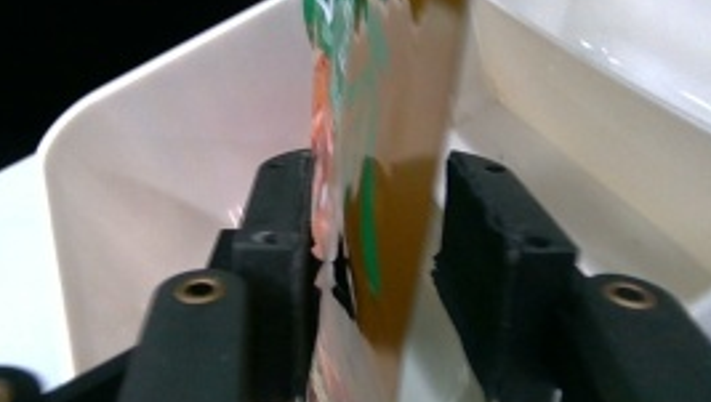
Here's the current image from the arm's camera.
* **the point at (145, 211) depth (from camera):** 0.206 m
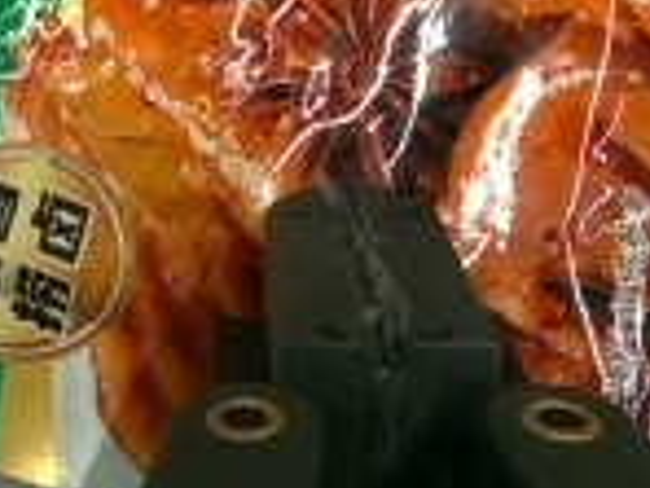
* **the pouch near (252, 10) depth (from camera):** 0.112 m
